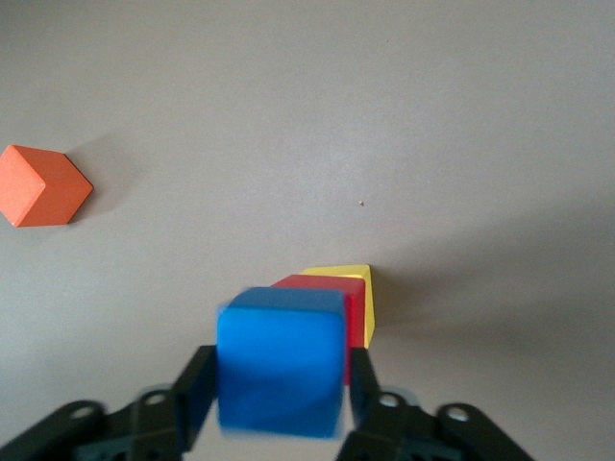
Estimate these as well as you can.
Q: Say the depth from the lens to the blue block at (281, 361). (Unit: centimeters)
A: 13.5 centimeters
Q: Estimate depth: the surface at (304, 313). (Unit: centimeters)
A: 13.6 centimeters
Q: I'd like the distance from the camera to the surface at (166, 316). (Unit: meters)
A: 0.333 meters
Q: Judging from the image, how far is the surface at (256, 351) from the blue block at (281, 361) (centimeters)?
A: 1.0 centimeters
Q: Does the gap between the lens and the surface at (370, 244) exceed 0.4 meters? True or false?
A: false
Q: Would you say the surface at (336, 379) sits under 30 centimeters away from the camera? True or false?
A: true
